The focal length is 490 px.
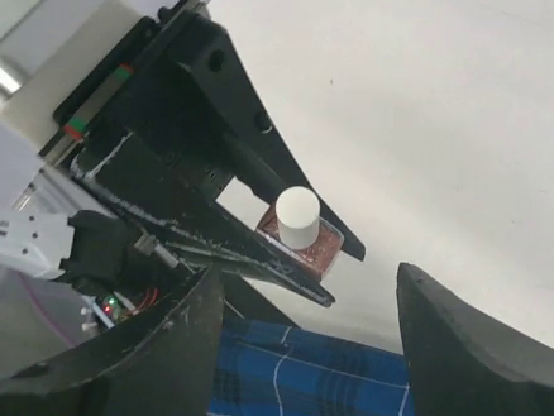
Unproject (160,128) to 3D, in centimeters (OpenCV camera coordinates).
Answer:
(-4.3, -3.0, 18.8)

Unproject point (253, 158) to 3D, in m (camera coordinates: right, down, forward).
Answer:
(-0.009, -0.020, 0.206)

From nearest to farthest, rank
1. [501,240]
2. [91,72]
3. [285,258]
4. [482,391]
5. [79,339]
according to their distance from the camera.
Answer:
[482,391], [91,72], [285,258], [501,240], [79,339]

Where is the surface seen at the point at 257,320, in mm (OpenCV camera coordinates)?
(-22, 133, 584)

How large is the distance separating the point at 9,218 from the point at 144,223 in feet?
1.229

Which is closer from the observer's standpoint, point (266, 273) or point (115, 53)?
point (115, 53)

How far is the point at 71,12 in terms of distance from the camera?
123mm

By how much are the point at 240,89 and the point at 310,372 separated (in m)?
0.358

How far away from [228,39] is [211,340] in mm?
104

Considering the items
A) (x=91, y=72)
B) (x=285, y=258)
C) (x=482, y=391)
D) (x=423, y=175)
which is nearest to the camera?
(x=482, y=391)

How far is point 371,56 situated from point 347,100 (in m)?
0.068

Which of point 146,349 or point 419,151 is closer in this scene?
point 146,349

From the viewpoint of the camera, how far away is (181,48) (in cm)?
17.2

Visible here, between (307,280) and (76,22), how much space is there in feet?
0.436

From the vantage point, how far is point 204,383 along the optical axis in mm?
123

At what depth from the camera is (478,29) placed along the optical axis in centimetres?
58.2

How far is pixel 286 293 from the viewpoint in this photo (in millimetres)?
578

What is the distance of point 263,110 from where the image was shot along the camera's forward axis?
7.83 inches

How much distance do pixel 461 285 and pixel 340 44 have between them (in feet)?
1.184

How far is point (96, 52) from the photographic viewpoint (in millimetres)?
167

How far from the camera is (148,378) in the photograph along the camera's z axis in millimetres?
84

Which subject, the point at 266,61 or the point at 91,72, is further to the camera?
the point at 266,61

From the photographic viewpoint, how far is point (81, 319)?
69.9 centimetres
